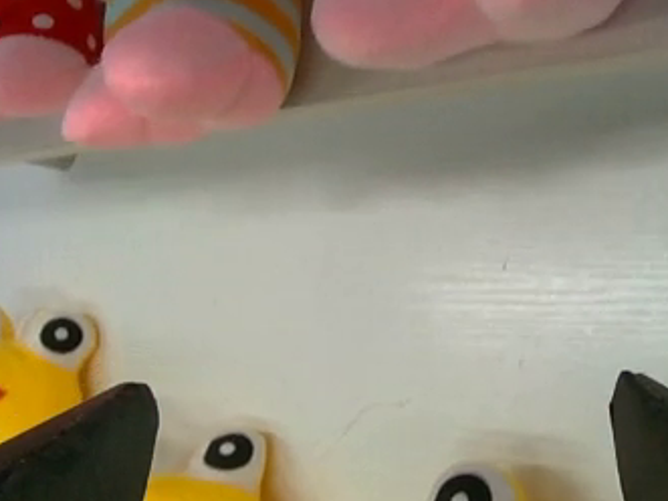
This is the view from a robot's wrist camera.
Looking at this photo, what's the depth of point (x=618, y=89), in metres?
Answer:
0.299
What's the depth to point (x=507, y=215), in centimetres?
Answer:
32.5
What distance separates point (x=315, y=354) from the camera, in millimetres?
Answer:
384
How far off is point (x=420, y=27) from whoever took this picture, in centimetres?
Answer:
21.3
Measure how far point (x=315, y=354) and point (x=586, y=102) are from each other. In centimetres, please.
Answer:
17.0
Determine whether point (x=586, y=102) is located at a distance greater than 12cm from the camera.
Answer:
yes
